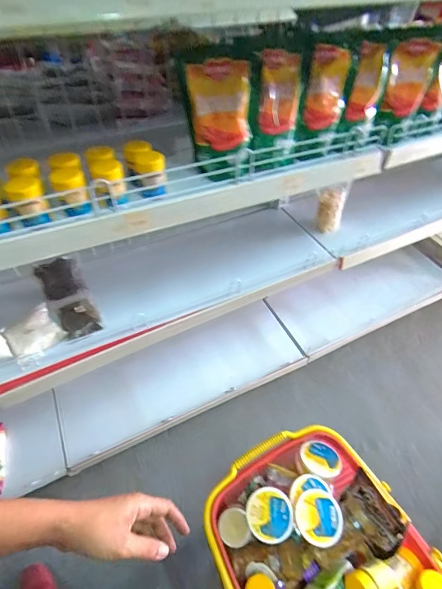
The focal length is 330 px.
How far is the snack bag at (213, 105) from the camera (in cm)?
52.4
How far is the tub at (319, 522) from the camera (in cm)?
51.6
